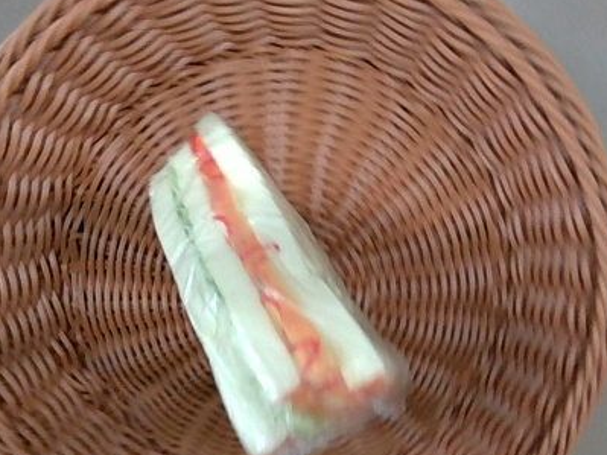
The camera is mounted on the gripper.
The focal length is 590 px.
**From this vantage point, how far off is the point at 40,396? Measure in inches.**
10.8 in.

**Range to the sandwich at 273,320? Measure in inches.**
7.3 in.

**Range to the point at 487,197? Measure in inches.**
11.1 in.

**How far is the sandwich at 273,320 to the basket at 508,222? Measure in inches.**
5.8 in.

